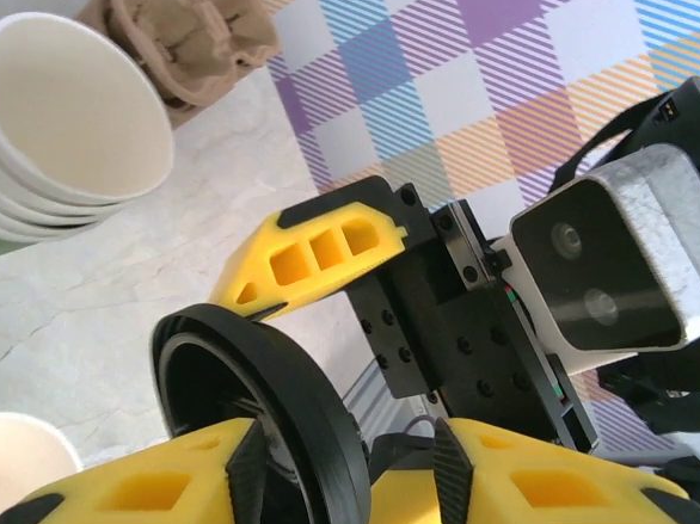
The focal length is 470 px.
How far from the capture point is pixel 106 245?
0.39 metres

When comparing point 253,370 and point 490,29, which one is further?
point 490,29

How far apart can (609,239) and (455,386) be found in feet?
0.28

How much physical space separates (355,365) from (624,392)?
1.475 ft

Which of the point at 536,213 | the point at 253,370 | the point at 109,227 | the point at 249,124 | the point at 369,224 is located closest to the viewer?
the point at 253,370

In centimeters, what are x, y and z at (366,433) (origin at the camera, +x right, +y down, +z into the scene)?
(2.2, 23.2, 62.9)

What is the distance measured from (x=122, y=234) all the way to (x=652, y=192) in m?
0.40

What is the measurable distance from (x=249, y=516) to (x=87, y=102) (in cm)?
22.5

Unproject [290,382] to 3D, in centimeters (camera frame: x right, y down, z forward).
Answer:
(-1.2, 2.5, 9.8)

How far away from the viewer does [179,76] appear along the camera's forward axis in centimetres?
40.2

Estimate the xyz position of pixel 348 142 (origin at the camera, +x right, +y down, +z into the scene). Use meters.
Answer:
(-0.003, -0.183, 0.720)

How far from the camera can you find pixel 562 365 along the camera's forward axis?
15.8cm

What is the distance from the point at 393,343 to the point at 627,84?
1.748 feet

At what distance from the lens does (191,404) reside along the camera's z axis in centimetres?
13.1

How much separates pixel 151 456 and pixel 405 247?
3.82 inches

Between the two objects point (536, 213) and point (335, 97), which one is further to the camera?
point (335, 97)

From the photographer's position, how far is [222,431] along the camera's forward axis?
0.08 m

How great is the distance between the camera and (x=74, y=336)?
348mm

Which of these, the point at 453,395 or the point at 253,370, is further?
the point at 453,395

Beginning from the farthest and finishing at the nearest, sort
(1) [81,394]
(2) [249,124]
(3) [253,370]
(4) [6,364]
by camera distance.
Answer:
(2) [249,124] > (1) [81,394] > (4) [6,364] > (3) [253,370]

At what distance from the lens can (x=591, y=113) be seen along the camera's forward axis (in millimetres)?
574

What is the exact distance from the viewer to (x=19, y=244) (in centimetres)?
26.0

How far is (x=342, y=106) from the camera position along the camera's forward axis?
27.78 inches
